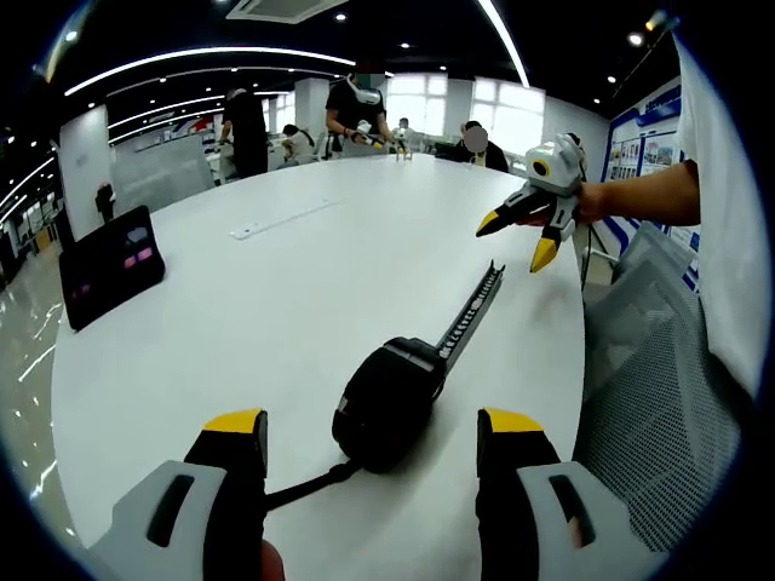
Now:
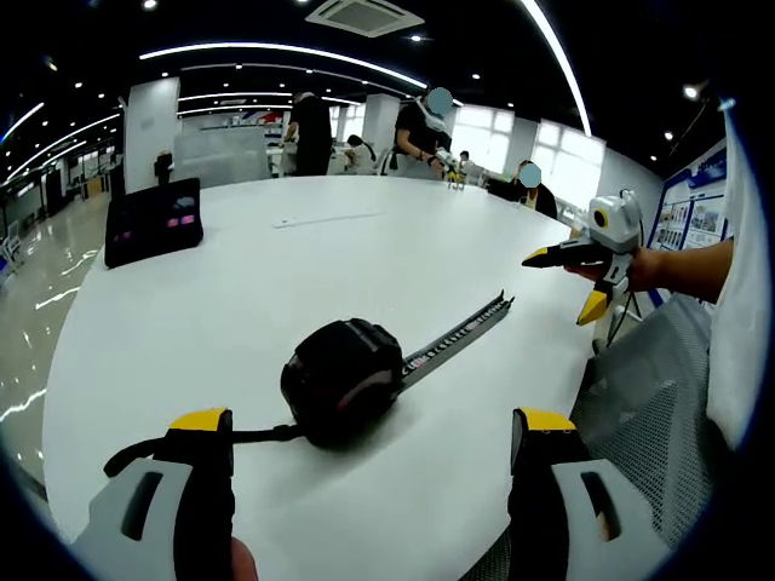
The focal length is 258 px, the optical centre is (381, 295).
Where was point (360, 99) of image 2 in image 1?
[288, 88]
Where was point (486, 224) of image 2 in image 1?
[446, 191]
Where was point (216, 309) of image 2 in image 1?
[205, 351]
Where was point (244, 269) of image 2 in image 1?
[219, 295]
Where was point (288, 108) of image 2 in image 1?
[219, 111]
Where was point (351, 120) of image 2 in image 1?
[282, 110]
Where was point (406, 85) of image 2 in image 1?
[334, 65]
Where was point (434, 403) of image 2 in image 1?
[468, 392]
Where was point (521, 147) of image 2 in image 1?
[458, 106]
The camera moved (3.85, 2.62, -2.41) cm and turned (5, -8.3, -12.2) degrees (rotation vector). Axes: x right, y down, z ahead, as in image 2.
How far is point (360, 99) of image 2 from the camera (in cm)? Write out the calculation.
In image 1: (288, 88)
Lens distortion: too large to triangulate
Estimated depth ≈ 543.0 cm
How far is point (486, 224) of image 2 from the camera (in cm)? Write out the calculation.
In image 1: (446, 191)
Lens distortion: too large to triangulate
Estimated depth ≈ 83.4 cm
